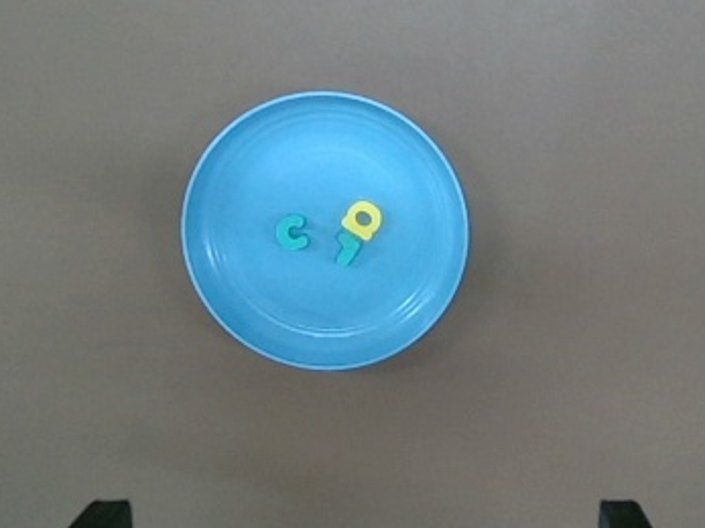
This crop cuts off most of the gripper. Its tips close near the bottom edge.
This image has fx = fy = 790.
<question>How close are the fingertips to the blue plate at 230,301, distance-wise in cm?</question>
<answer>Roughly 42.3 centimetres.</answer>
